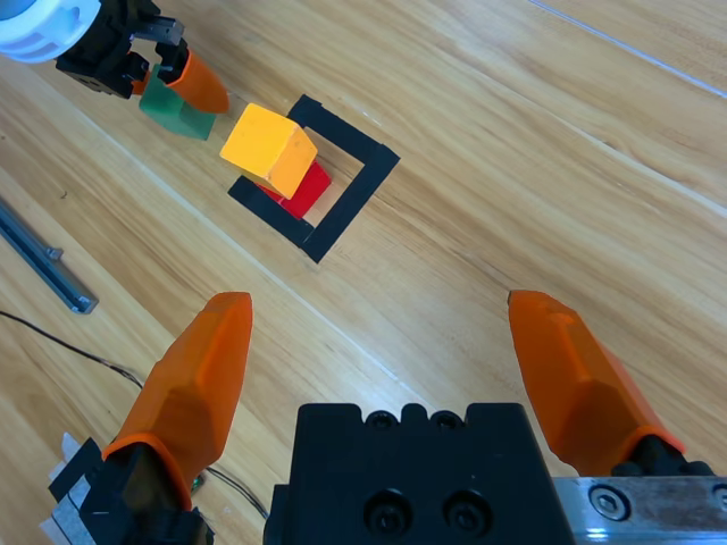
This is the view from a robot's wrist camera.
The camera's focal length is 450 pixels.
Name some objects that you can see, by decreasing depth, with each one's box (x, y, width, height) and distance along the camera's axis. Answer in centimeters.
- black tape square: [228, 95, 172, 167], 34.2 cm
- red cube: [260, 161, 72, 58], 32.9 cm
- orange cube: [220, 103, 98, 96], 27.3 cm

